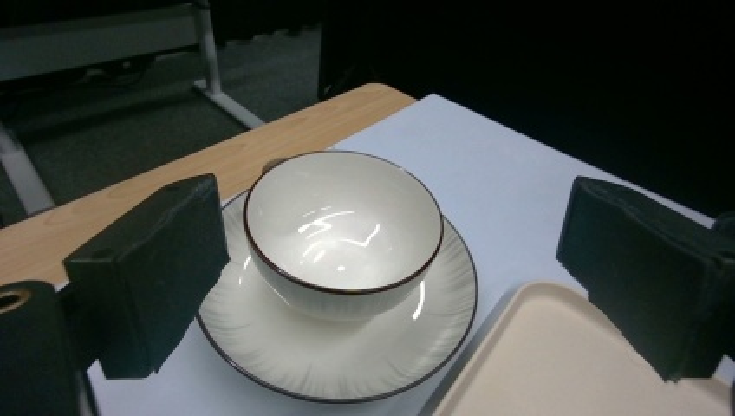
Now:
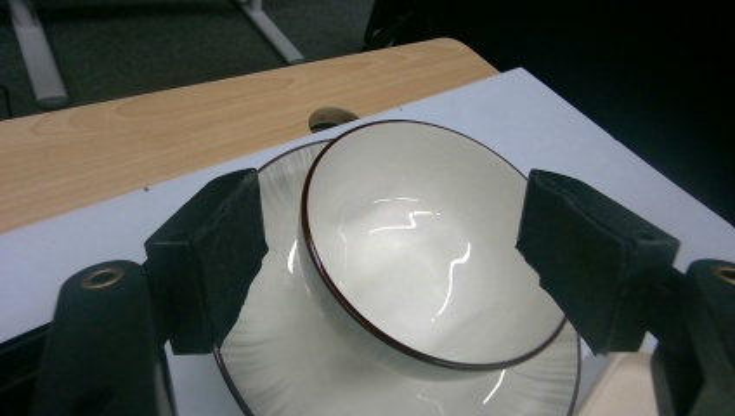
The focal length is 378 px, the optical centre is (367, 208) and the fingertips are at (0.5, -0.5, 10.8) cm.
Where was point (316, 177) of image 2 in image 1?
[252, 203]
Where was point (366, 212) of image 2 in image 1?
[301, 224]
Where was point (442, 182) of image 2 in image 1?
[354, 190]
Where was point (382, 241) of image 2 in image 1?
[318, 242]
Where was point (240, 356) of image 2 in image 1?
[224, 335]
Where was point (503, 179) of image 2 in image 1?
[397, 179]
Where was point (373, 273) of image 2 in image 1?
[316, 265]
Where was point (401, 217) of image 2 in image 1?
[328, 222]
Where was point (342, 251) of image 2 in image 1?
[289, 254]
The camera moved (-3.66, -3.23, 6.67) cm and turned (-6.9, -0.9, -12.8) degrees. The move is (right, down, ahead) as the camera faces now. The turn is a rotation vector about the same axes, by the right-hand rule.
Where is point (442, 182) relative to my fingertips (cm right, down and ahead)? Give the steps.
Same point in image 1: (354, 190)
Lens distortion: small
Corrected for the turn = (354, 190) rotated by (6.9, 0.9, 12.8) degrees = (369, 142)
Disparity in x = 369 - 442 = -73 px
Pixels from centre = 369 - 367 = 2 px
Depth = (focal length × move right - pixels from centre × move ahead) / disparity = (378 × (-3.66) - 2 × 6.67) / (-73) = (-1383.48 - 13.34) / (-73) = -1396.82 / (-73) = 19.1 cm
Right of the camera = (x - centre x) × depth / focal length = (442 - 367) × 19.1 / 378 = 3.8 cm
Down from the camera = (y - centre y) × depth / focal length = (182 - 208) × 19.1 / 378 = -1.3 cm
From the fingertips = (right, down, depth) - fingertips = (3.8, -1.3, 19.1) - (0.5, -0.5, 10.8) = (3.3, -0.8, 8.3) cm
If I closed now, would that point be between the fingertips? no
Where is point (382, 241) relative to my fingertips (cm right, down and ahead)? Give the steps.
Same point in image 1: (318, 242)
Lens distortion: small
Corrected for the turn = (318, 242) rotated by (6.9, 0.9, 12.8) degrees = (323, 186)
Disparity in x = 323 - 382 = -59 px
Pixels from centre = 323 - 367 = -44 px
Depth = (focal length × move right - pixels from centre × move ahead) / disparity = (378 × (-3.66) - (-44) × 6.67) / (-59) = (-1383.48 - (-293.48)) / (-59) = -1090 / (-59) = 18.5 cm
Right of the camera = (x - centre x) × depth / focal length = (382 - 367) × 18.5 / 378 = 0.7 cm
Down from the camera = (y - centre y) × depth / focal length = (241 - 208) × 18.5 / 378 = 1.6 cm
From the fingertips = (right, down, depth) - fingertips = (0.7, 1.6, 18.5) - (0.5, -0.5, 10.8) = (0.2, 2.1, 7.7) cm
If I closed now, would that point be between the fingertips? no
